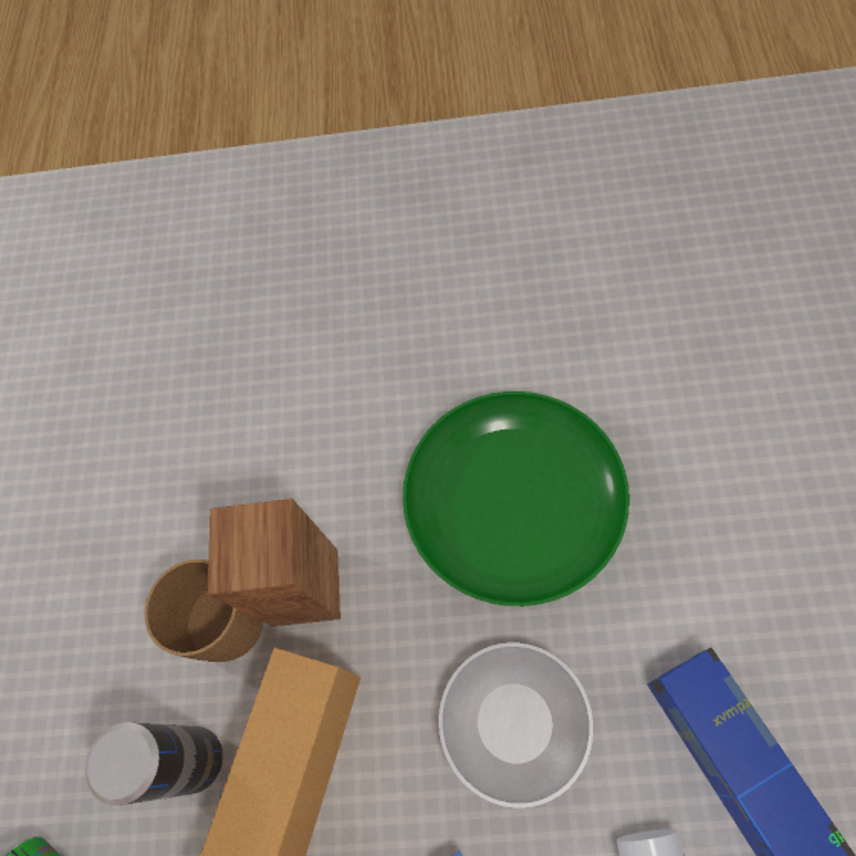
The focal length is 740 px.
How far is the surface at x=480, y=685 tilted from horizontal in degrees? Around 30 deg
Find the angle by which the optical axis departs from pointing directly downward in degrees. Around 24 deg
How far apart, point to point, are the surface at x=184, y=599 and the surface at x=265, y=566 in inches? Around 7 inches
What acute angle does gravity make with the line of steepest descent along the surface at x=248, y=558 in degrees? Around 90 deg
